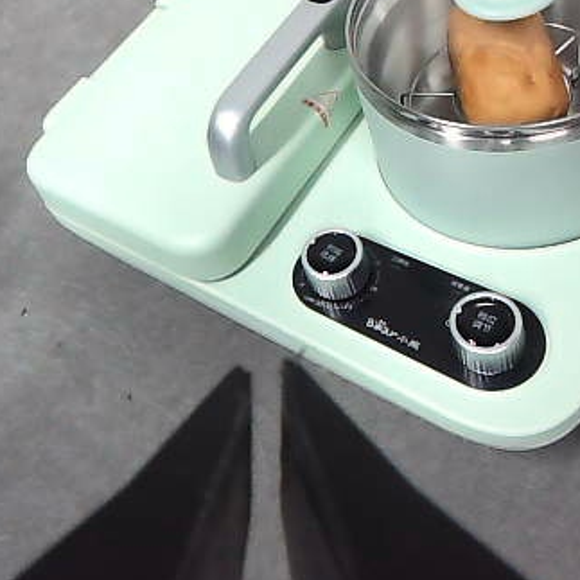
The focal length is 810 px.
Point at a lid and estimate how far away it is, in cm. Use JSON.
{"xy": [123, 169], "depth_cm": 47.3}
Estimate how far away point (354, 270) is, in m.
0.41
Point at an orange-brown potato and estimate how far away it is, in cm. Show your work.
Pixel: (509, 76)
Opposite edges: (453, 69), (553, 56)
Span in the image = sqrt((553 - 453)**2 + (69 - 56)**2) = 101 px
Real span ~ 4.6 cm
Distance from the camera = focal length * real span / span in the image = 810 * 4.6 / 101 = 36.9 cm
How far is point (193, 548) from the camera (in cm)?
7.5
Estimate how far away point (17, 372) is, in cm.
51.5
